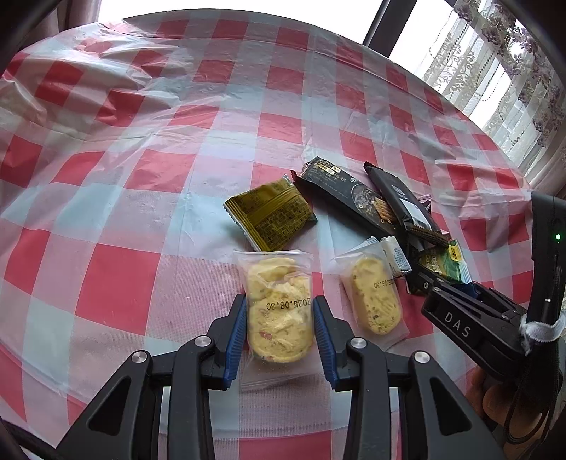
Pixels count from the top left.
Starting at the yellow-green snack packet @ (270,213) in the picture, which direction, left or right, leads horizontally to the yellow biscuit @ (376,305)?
right
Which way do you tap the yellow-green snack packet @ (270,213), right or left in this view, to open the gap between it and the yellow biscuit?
left
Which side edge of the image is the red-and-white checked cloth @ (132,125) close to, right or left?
left
